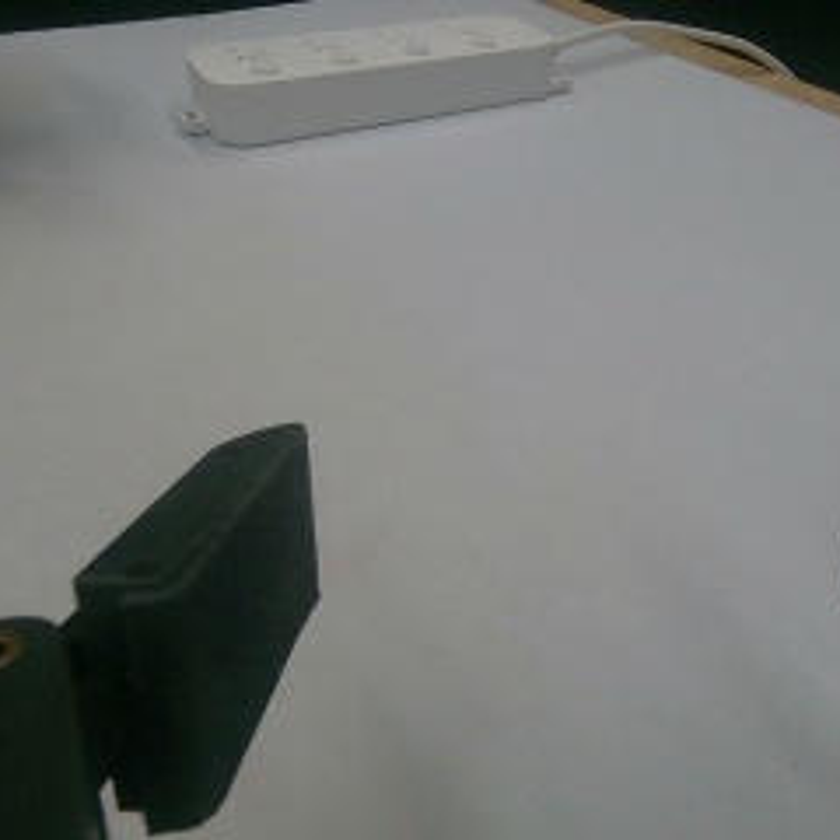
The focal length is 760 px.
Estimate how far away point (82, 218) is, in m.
0.322
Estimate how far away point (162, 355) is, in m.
0.258
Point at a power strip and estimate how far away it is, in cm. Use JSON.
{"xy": [306, 85], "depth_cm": 38.2}
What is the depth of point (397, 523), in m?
0.209
